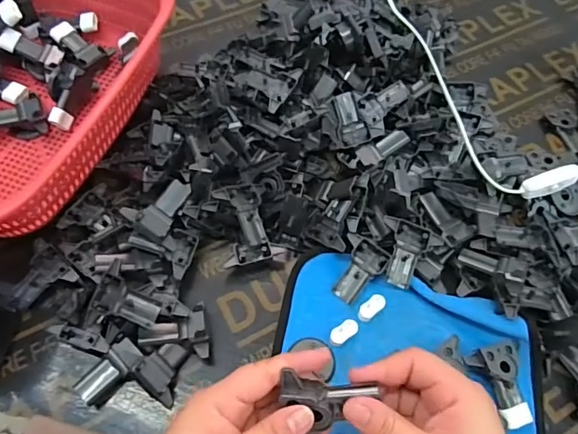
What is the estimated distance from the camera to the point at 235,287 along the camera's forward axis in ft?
1.514

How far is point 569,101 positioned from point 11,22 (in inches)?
25.20

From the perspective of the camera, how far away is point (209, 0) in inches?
25.33

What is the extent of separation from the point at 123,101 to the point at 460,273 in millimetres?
371

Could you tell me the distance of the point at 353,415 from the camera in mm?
280

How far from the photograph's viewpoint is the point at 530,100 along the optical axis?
575 mm

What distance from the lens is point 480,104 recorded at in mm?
530

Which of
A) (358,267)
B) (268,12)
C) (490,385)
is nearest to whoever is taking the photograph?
(490,385)

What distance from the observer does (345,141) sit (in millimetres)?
522

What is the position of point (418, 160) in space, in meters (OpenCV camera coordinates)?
(0.137, -0.059, 0.508)

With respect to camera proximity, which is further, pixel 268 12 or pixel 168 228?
pixel 268 12

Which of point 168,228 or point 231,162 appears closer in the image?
point 168,228

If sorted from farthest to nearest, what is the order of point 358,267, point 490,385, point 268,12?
point 268,12
point 358,267
point 490,385

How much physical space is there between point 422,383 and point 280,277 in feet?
0.658

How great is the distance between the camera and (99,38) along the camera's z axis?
0.579 metres

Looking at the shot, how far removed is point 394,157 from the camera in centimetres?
51.2

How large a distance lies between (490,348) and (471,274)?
0.241ft

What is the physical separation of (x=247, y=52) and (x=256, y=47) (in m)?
0.016

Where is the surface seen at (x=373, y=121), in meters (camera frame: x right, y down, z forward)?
(0.091, -0.103, 0.521)

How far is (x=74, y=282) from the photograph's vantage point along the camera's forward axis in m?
0.435

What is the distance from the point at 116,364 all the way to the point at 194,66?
0.332 metres

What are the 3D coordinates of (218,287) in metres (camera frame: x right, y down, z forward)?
(-0.067, 0.067, 0.462)

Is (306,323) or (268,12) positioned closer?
(306,323)
